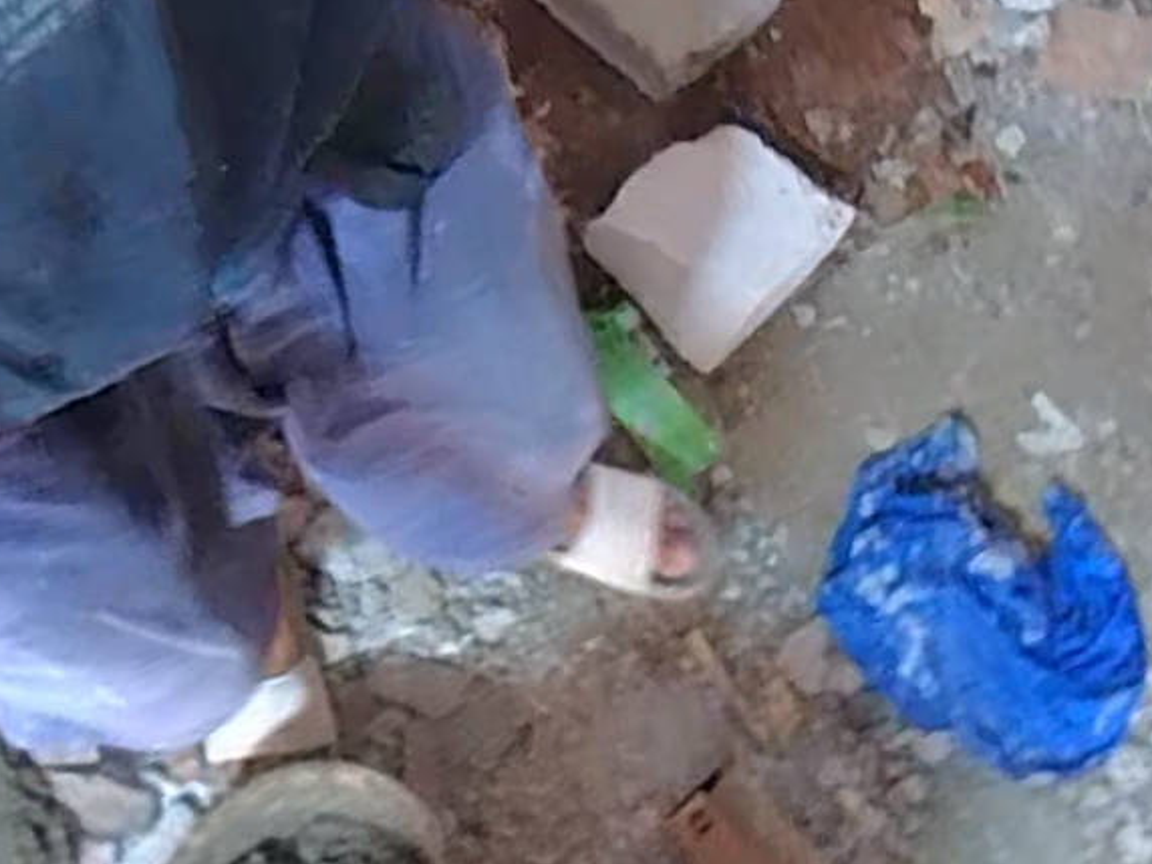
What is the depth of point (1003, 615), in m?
1.226
